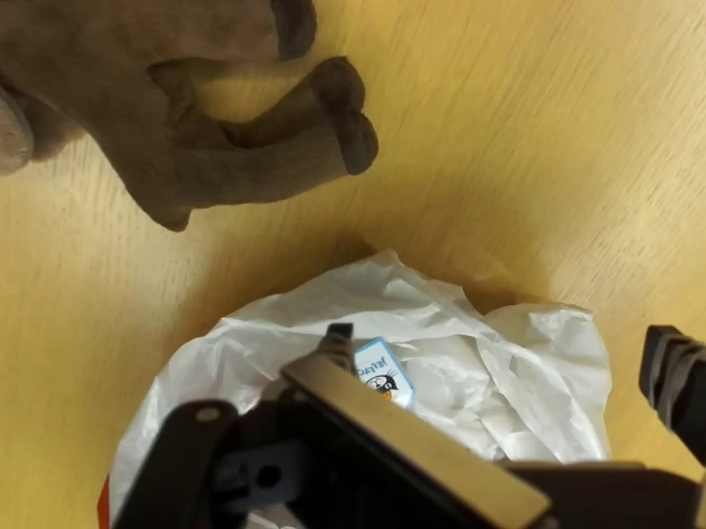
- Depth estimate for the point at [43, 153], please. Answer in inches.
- 11.1 inches from the camera.
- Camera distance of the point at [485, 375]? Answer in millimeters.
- I'd estimate 309 millimeters.
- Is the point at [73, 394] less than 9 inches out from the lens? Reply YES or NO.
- NO.
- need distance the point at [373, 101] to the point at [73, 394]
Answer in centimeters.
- Straight line: 28.5 centimeters.
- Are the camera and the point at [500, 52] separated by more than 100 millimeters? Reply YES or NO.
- YES.
